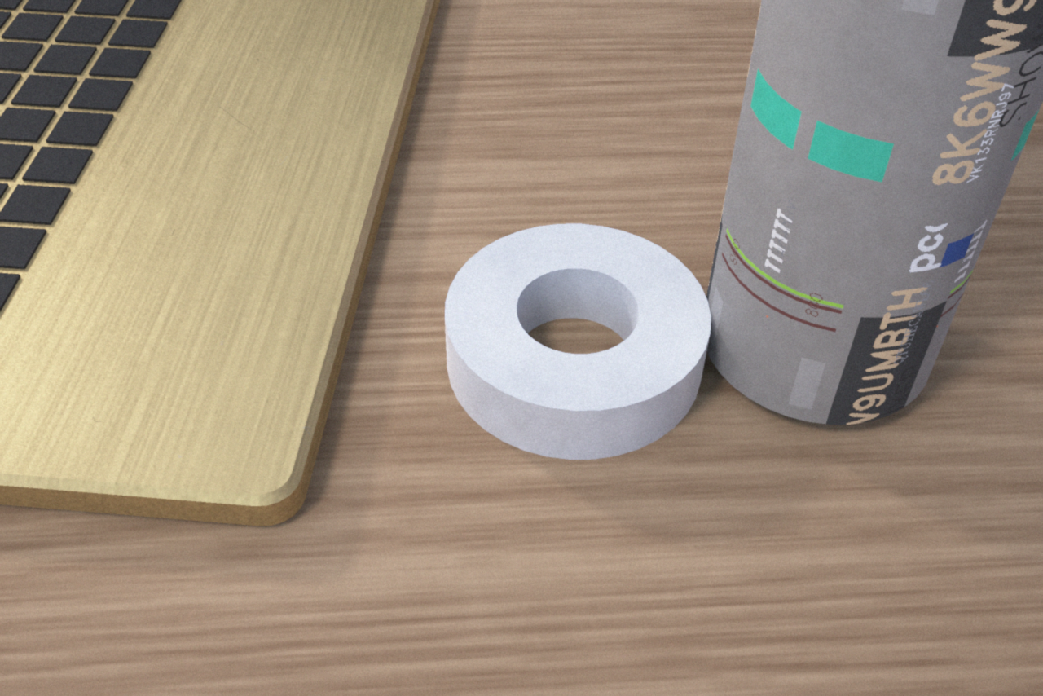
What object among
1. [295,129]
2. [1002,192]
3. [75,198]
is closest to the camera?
[1002,192]

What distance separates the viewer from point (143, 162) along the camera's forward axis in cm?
34.6

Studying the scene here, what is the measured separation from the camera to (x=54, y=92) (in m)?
0.37

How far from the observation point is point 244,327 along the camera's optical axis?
298mm

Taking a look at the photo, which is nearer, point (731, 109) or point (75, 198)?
point (75, 198)

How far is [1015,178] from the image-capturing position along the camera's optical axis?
1.203ft

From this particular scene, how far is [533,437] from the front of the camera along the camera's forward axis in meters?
0.28

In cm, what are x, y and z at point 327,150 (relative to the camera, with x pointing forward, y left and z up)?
(35.2, 6.1, 6.2)

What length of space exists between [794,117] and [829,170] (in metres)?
0.01

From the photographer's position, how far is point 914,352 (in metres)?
0.27

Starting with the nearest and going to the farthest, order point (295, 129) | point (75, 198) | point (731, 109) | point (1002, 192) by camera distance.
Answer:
point (1002, 192) → point (75, 198) → point (295, 129) → point (731, 109)

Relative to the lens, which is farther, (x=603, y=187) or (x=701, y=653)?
(x=603, y=187)

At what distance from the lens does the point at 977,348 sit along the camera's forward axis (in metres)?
0.31

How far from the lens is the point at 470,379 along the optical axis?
0.926ft

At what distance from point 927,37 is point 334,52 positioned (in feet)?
0.77

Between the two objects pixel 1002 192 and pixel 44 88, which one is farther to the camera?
pixel 44 88

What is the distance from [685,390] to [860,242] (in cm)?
6.2

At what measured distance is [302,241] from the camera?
322 mm

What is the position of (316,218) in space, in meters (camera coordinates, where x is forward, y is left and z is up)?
(0.329, 0.060, 0.038)

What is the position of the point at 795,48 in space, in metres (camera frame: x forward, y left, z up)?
(0.225, -0.055, 0.060)

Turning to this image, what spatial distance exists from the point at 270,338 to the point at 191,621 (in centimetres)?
7.8

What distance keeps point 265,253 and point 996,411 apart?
20.3 cm

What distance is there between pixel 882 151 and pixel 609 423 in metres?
0.09
